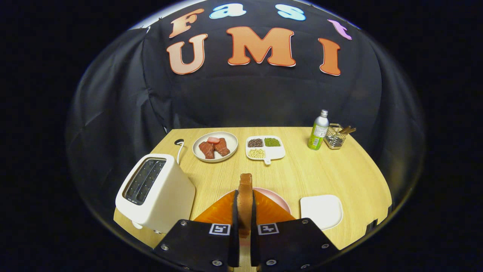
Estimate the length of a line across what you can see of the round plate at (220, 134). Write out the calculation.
Physical size ≈ 20.4 cm
Edge pixels: (193, 153), (237, 140)
Size in pixels = √((237 − 193)² + (153 − 140)²) = 46 px
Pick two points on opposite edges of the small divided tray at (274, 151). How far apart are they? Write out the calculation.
Physical size ≈ 16.0 cm
Edge pixels: (245, 150), (284, 150)
Size in pixels = 284 − 245 = 39 px
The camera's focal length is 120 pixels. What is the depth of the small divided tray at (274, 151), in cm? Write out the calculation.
Distance = focal length × physical size ÷ size in pixels = 120 × 16.0 ÷ 39 = 49.2 cm
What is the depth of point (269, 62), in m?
0.514
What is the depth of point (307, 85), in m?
0.570
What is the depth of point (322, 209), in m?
0.239
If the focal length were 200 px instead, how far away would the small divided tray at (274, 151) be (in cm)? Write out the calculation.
Distance = focal length × physical size ÷ size in pixels = 200 × 16.0 ÷ 39 = 82.1 cm
